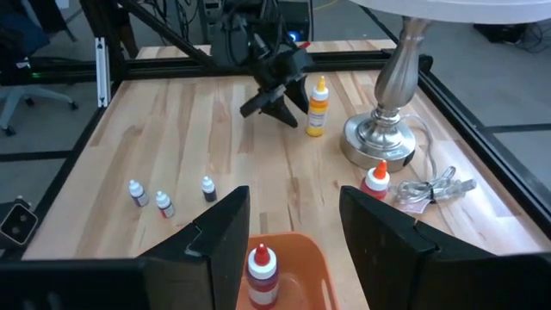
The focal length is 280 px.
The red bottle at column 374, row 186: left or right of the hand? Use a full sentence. Relative to my fingers, the red bottle at column 374, row 186 is on my right.
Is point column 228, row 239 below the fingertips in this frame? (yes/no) Yes.
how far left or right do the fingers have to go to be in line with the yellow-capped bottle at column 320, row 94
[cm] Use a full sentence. Compared with the fingertips, the yellow-capped bottle at column 320, row 94 sits off to the side by 6.9 centimeters to the right.
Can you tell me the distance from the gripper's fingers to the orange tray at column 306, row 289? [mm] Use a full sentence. The gap between the jaw tips and the orange tray at column 306, row 289 is about 264 millimeters.
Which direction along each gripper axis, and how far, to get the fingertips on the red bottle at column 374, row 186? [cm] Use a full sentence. The fingertips will meet the red bottle at column 374, row 186 after a gripper-frame move of 11.2 centimeters to the right, 10.4 centimeters down and 21.4 centimeters forward.
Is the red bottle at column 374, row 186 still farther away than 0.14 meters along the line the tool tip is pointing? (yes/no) Yes
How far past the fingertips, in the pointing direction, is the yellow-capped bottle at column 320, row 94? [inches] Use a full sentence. The remaining forward travel before the fingers are even with the yellow-capped bottle at column 320, row 94 is 15.5 inches.
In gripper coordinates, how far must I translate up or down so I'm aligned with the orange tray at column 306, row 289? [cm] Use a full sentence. The gripper's vertical error to the orange tray at column 306, row 289, expressed in its own frame, is 21.1 centimeters down.
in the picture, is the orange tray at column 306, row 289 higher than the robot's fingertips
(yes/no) No.
